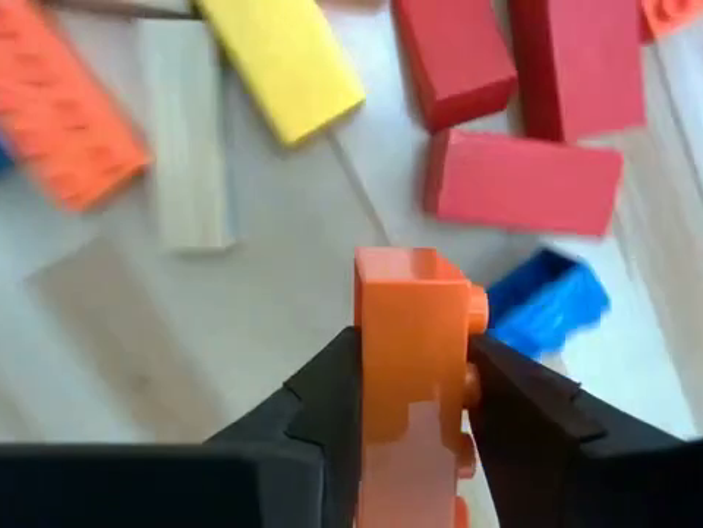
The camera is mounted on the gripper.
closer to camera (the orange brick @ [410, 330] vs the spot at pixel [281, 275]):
the orange brick @ [410, 330]
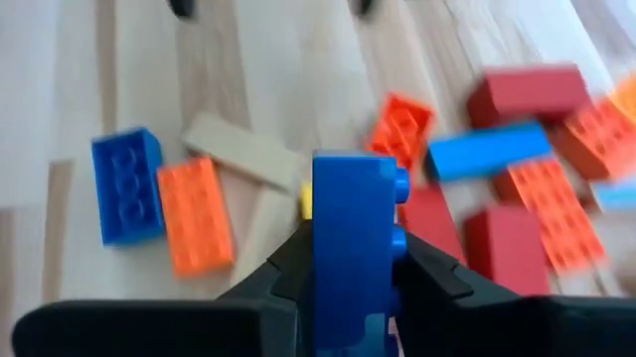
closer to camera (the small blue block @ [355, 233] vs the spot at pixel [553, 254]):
the small blue block @ [355, 233]
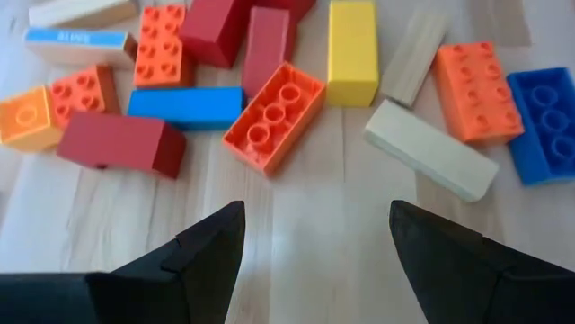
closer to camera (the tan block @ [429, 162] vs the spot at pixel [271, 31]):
the tan block @ [429, 162]
